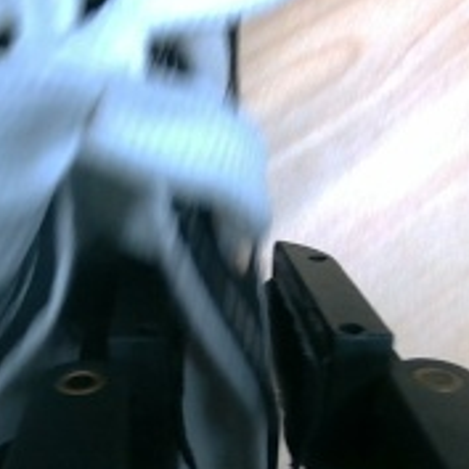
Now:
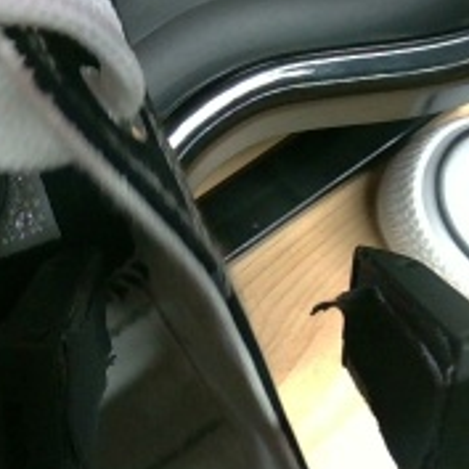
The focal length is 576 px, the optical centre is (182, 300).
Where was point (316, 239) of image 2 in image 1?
out of view
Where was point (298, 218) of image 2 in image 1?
out of view
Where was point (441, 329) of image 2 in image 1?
on the gripper
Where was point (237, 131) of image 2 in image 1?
out of view
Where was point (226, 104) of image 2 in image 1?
out of view
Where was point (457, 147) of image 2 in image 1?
out of view
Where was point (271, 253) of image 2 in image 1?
out of view
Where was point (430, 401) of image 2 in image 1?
on the gripper
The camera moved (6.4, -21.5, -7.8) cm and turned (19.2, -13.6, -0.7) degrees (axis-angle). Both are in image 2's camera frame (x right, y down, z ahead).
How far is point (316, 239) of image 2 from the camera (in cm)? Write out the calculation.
Match in image 1: out of view, so can't triangulate
Depth by eye ≈ 25.4 cm
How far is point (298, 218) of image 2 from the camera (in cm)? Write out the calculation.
Match in image 1: out of view, so can't triangulate
Depth by eye ≈ 25.2 cm
